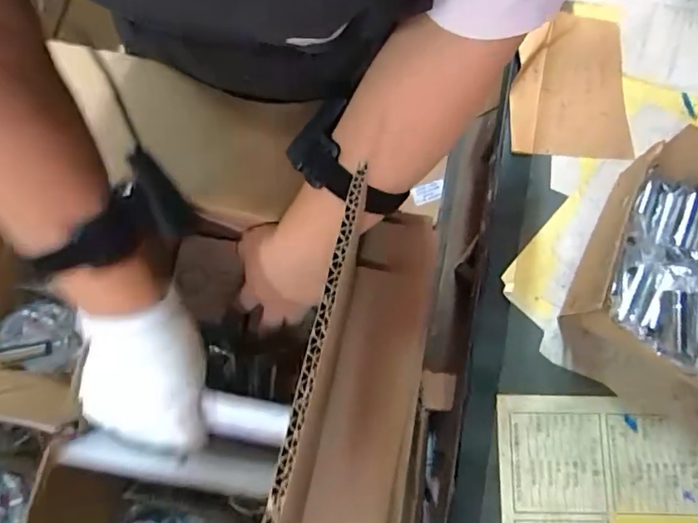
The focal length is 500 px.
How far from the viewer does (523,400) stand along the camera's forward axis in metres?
0.428

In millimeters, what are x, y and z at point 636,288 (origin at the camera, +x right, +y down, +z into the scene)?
(236, 21, 394)

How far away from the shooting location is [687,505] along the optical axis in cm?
40.6

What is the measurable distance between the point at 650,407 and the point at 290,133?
419mm

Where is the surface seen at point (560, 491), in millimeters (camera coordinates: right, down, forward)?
(177, 190, 414)

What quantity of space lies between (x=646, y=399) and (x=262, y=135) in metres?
0.439

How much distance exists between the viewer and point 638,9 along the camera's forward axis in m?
0.480

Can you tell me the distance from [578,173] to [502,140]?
0.259 feet

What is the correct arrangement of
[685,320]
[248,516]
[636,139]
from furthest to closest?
1. [248,516]
2. [636,139]
3. [685,320]

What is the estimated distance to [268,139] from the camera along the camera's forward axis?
0.518 metres

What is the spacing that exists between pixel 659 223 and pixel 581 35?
0.687ft

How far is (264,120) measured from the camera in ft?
1.692

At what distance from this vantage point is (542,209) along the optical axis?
45.7 cm

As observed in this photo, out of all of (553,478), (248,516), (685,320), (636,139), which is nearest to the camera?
(685,320)

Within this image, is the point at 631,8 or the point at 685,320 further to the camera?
the point at 631,8

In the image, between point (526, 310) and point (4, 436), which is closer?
point (526, 310)

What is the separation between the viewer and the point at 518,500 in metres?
0.414

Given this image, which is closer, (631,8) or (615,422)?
(615,422)

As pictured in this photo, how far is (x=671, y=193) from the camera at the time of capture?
41.3 cm

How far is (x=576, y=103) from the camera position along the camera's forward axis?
47.1 cm

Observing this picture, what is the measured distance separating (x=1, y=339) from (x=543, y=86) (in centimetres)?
62.2

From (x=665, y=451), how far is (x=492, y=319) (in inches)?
7.00

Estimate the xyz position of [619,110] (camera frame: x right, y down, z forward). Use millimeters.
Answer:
(270, -152, 472)
